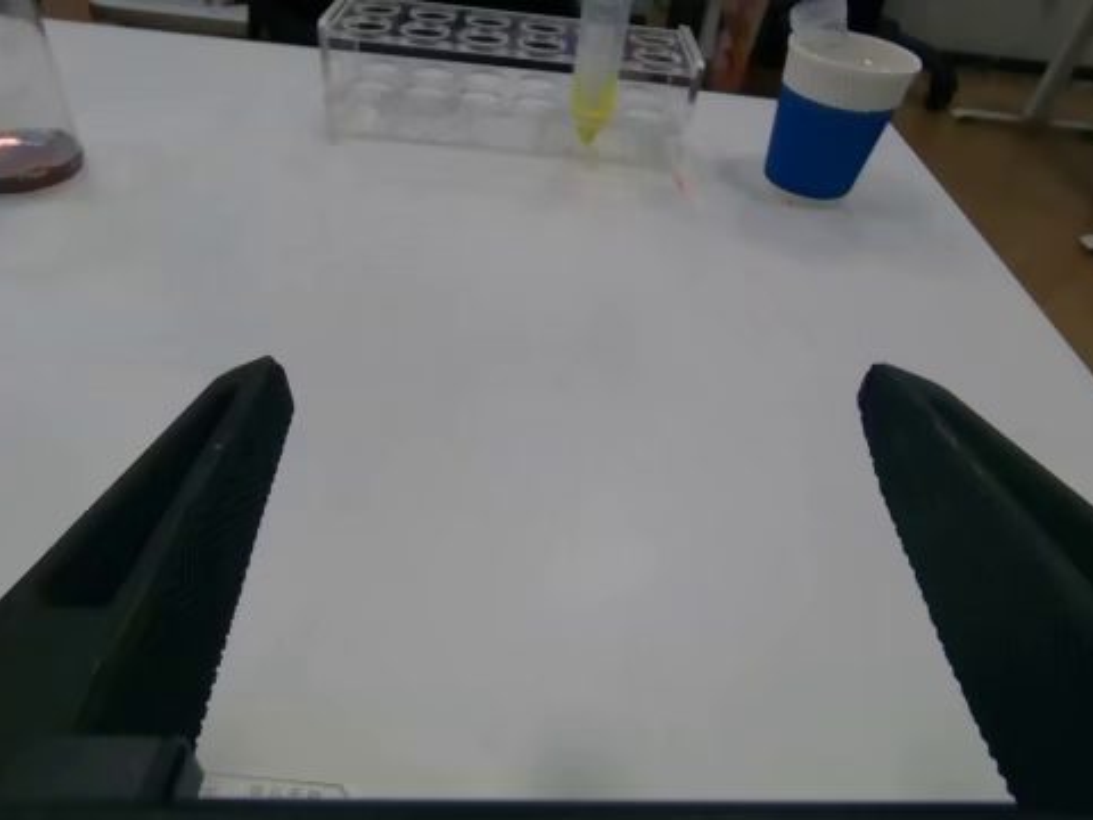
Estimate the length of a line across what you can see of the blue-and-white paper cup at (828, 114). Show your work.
Real size: about 6.3 cm
Opposite edges: (779, 104), (884, 126)
Size in pixels = sqrt((884 - 779)^2 + (126 - 104)^2) = 107 px
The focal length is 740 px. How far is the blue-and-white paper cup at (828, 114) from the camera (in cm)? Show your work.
Depth = focal length * real size / size in pixels = 740 * 6.3 / 107 = 43.6 cm
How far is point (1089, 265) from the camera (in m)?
1.958
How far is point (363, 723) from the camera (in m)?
0.220
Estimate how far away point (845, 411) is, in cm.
34.3
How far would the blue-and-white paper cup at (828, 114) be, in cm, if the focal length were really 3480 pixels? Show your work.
Depth = focal length * real size / size in pixels = 3480 * 6.3 / 107 = 204.9 cm
